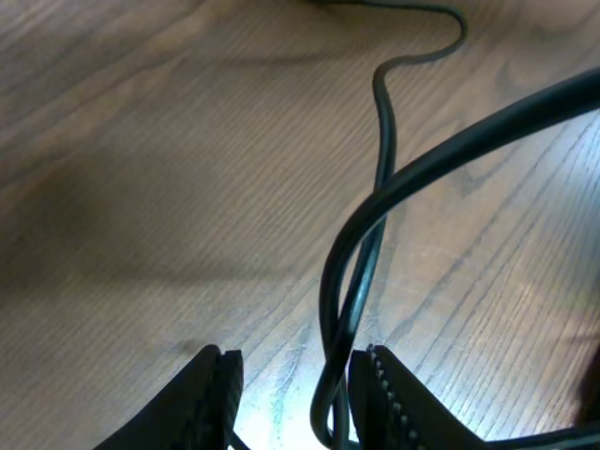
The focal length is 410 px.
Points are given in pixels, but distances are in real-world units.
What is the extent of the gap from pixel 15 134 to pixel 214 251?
0.138m

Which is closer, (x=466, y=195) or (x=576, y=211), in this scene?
(x=466, y=195)

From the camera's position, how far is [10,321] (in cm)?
22.1

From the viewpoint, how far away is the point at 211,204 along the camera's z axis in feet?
0.857

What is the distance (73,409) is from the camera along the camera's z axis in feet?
0.721

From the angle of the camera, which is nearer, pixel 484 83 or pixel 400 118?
pixel 400 118

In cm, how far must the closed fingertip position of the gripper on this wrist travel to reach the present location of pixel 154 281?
17.1

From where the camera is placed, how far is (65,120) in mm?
250

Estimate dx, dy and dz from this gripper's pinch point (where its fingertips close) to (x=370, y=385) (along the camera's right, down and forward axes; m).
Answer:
(0.017, 0.001, -0.008)

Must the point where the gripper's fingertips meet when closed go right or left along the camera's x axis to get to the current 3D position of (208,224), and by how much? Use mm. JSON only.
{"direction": "left", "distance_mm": 57}

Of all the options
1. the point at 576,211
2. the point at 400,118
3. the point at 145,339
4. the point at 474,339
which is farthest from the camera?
the point at 576,211

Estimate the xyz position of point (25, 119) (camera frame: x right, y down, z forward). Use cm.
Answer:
(-16.7, -6.5, 24.4)

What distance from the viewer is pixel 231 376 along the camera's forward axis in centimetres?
9.4

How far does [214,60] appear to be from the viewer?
28.2 centimetres

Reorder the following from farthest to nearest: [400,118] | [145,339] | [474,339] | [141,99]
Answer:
[400,118], [474,339], [141,99], [145,339]

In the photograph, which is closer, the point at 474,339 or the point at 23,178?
the point at 23,178

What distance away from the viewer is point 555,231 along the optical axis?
1.061ft

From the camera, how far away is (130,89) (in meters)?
0.263

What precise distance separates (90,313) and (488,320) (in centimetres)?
26.4

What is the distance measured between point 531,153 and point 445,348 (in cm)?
17.8

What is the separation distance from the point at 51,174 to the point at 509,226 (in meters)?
0.321

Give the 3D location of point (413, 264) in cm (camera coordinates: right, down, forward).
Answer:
(8.0, 2.8, 28.7)

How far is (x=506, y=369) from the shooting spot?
289 millimetres

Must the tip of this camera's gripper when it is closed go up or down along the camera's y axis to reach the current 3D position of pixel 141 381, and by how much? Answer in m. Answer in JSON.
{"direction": "down", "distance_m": 0.056}

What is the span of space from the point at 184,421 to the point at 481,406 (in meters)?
0.274

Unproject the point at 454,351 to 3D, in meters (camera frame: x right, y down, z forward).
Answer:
(0.107, 0.088, 0.282)

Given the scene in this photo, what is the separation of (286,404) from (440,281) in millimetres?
135
